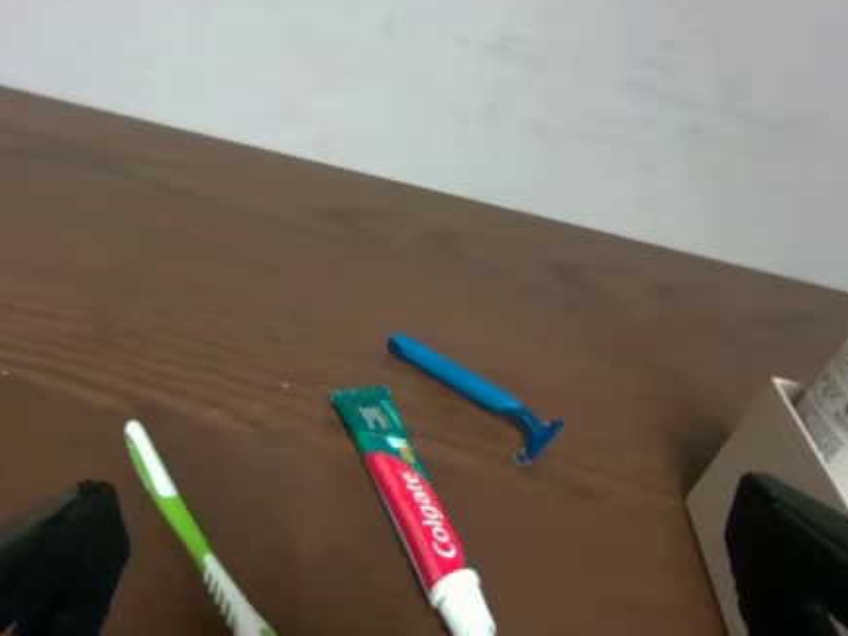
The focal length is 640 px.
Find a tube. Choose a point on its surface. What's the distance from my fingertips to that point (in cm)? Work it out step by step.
Where the fingertips would meet: pixel (405, 510), depth ~ 9.5 cm
Tube: pixel (364, 403), depth ~ 33.4 cm
Forward = object depth - fingertip depth = 33.4 - 9.5 = 23.9 cm
Right of the fingertips ~ -2.4 cm
Down from the fingertips ~ 2.9 cm
Total distance = sqrt(forward**2 + right**2 + down**2) = sqrt(23.9**2 + (-2.4)**2 + 2.9**2) = 24.2 cm
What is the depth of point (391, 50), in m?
0.550
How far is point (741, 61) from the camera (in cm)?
54.2
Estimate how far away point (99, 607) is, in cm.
8.9
